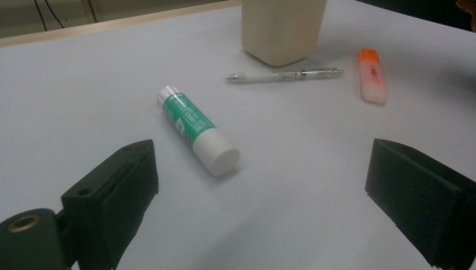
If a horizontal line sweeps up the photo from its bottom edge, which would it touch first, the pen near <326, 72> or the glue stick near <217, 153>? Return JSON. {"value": "the glue stick"}
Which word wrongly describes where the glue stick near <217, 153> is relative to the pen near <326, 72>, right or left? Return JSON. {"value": "right"}
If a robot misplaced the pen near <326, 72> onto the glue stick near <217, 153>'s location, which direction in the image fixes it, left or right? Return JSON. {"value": "right"}
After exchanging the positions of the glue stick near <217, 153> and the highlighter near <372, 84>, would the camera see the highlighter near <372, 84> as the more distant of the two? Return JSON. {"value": "no"}
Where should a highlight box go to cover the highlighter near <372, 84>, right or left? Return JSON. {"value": "right"}
